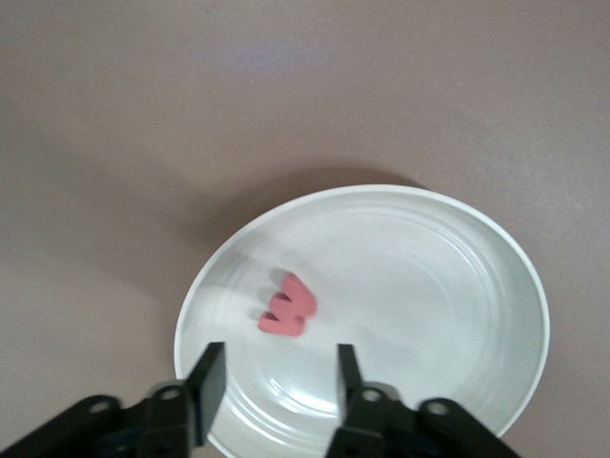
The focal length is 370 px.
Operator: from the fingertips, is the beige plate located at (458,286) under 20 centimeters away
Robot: Yes
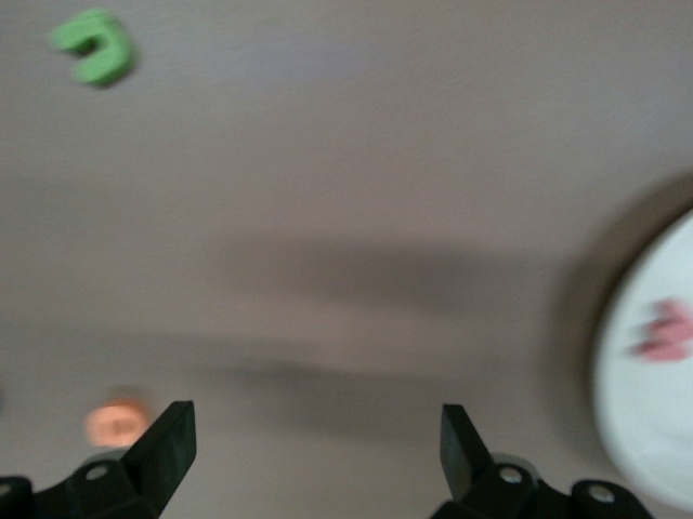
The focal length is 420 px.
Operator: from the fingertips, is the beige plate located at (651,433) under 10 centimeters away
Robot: No
